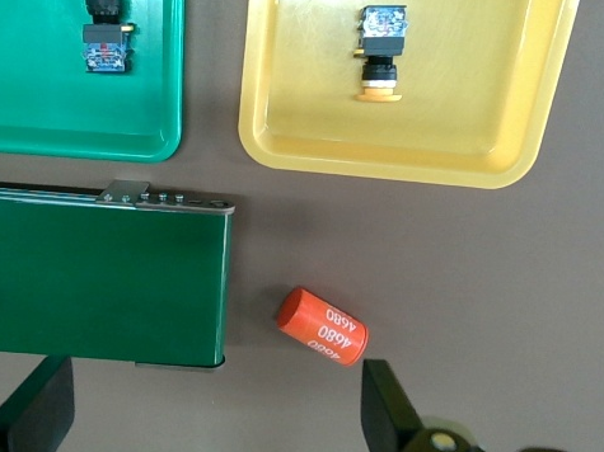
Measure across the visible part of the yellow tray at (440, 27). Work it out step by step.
Actual span ≈ 26.3 cm
Endpoints: (250, 11), (568, 38)
Span in pixels = √((568 - 250)² + (38 - 11)²) = 319 px
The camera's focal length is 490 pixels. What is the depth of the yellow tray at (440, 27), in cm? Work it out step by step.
Distance = focal length × actual span / span in pixels = 490 × 26.3 / 319 = 40.4 cm
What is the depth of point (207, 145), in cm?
46.1
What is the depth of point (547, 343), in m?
0.519
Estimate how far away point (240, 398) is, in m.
0.545
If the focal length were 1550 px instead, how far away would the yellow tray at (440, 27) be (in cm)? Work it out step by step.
Distance = focal length × actual span / span in pixels = 1550 × 26.3 / 319 = 127.8 cm
